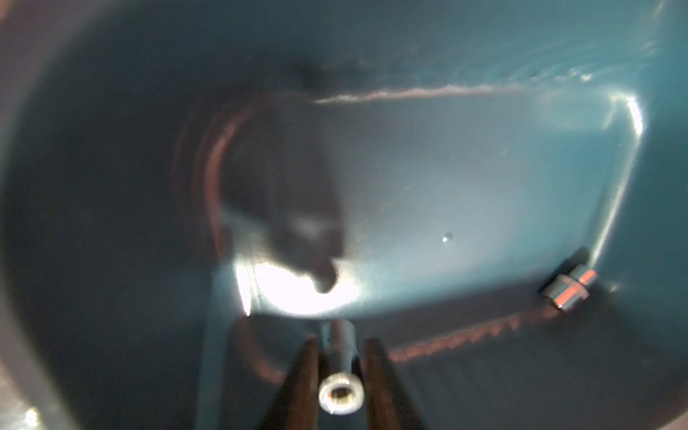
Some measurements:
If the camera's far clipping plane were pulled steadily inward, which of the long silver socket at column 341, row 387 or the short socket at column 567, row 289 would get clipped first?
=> The short socket
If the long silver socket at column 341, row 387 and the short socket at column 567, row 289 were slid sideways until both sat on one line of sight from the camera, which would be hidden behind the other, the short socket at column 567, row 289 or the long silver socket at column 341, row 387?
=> The short socket
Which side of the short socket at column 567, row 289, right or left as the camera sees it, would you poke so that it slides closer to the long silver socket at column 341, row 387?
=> Right
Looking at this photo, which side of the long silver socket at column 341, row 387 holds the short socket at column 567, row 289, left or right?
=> Right
